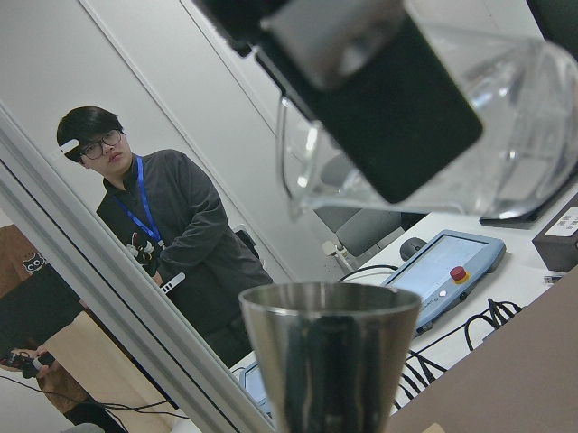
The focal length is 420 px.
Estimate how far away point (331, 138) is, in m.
0.13
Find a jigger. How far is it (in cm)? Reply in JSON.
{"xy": [330, 342], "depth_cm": 20.1}
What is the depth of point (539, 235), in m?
0.73
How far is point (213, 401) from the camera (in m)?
0.47
